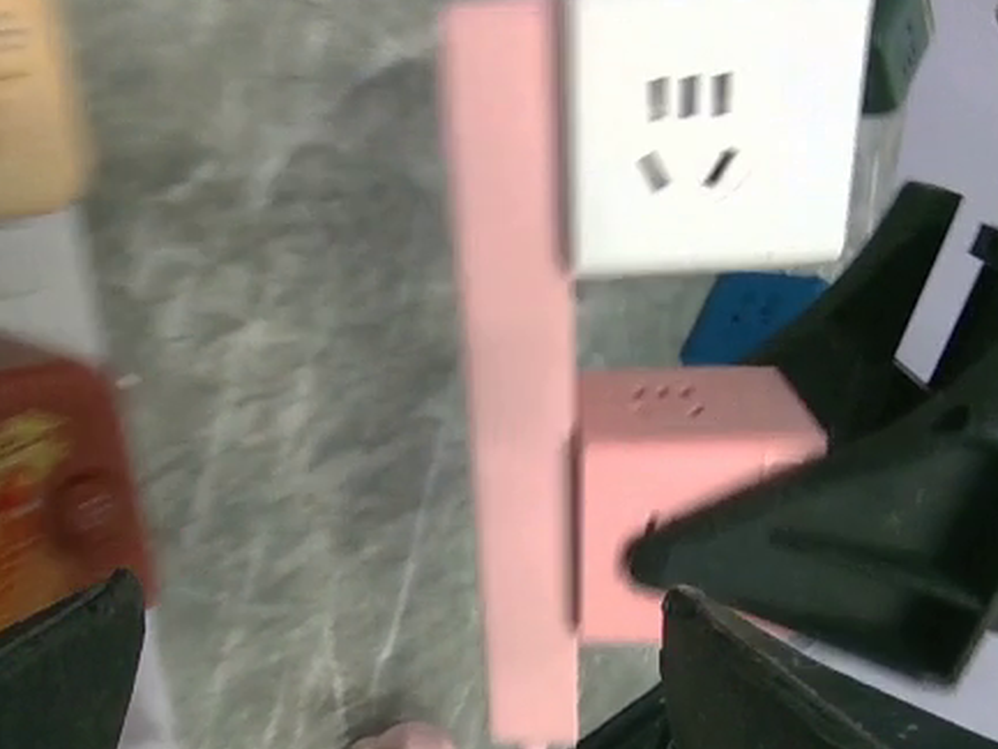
[request] If the hand sits mid-frame, which side of it, right or left, has less room to spare because of the white cube socket at (711, 77)?
[reply] right
[request] If only the left half of the picture were kept, would the white cube socket at (711, 77) be cropped out?
[reply] yes
